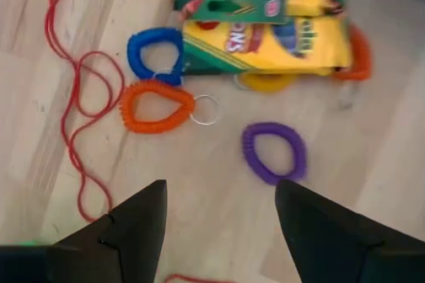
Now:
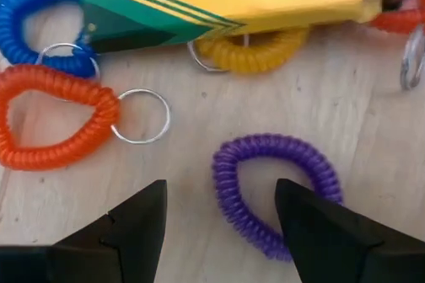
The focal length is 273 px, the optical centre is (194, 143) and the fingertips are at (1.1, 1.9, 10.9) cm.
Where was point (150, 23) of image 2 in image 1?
[217, 65]
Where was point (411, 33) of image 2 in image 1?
[345, 82]
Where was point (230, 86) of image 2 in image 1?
[254, 97]
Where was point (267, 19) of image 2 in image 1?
[275, 69]
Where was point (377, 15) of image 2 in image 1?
[329, 73]
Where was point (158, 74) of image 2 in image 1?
[215, 87]
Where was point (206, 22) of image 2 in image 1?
[245, 67]
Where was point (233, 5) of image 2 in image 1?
[259, 61]
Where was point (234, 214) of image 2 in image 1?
[251, 161]
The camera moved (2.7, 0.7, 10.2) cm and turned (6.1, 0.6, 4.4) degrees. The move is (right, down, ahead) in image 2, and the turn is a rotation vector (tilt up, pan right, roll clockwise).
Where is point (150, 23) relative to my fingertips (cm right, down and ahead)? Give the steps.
Match in image 1: (217, 65)
Lens distortion: small
With the camera's turn undone = (217, 65) rotated by (-6.1, -0.6, -4.4) degrees = (209, 94)
Shift in y = 94 - 23 = 71 px
Pixels from centre = 94 - 143 = -49 px
Depth = (focal length * move down - pixels from centre * move ahead) / shift = (273 * 0.7 - (-49) * 10.2) / 71 = (191.1 - (-499.8)) / 71 = 690.9 / 71 = 9.7 cm
Right of the camera = (x - centre x) * depth / focal length = (150 - 194) * 9.7 / 273 = -1.6 cm
Down from the camera = (y - centre y) * depth / focal length = (23 - 143) * 9.7 / 273 = -4.3 cm
From the fingertips = (right, down, depth) - fingertips = (-1.6, -4.3, 9.7) - (1.1, 1.9, 10.9) = (-2.7, -6.2, -1.2) cm
Is that point where the fingertips would close? no
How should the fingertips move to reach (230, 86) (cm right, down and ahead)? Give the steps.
Match in image 1: (254, 97)
Lens distortion: small
With the camera's turn undone = (254, 97) rotated by (-6.1, -0.6, -4.4) degrees = (248, 122)
Shift in y = 122 - 86 = 36 px
Pixels from centre = 122 - 143 = -21 px
Depth = (focal length * move down - pixels from centre * move ahead) / shift = (273 * 0.7 - (-21) * 10.2) / 36 = (191.1 - (-214.2)) / 36 = 405.3 / 36 = 11.3 cm
Right of the camera = (x - centre x) * depth / focal length = (230 - 194) * 11.3 / 273 = 1.5 cm
Down from the camera = (y - centre y) * depth / focal length = (86 - 143) * 11.3 / 273 = -2.4 cm
From the fingertips = (right, down, depth) - fingertips = (1.5, -2.4, 11.3) - (1.1, 1.9, 10.9) = (0.4, -4.3, 0.4) cm
Is that point where the fingertips would close? no
